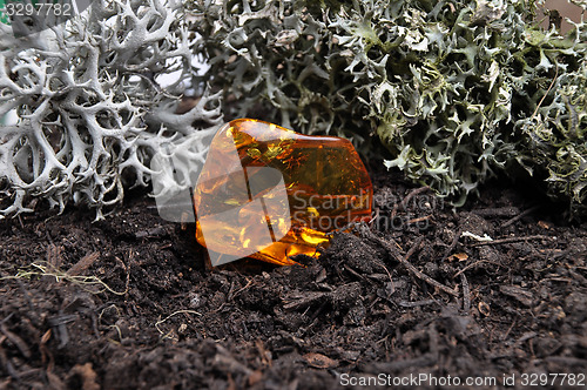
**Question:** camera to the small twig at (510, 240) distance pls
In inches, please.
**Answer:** 7.2 inches.

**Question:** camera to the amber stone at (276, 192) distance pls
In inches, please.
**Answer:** 7.4 inches.

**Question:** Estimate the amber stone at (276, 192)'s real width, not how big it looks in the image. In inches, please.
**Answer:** About 1.7 inches, judging by the image.

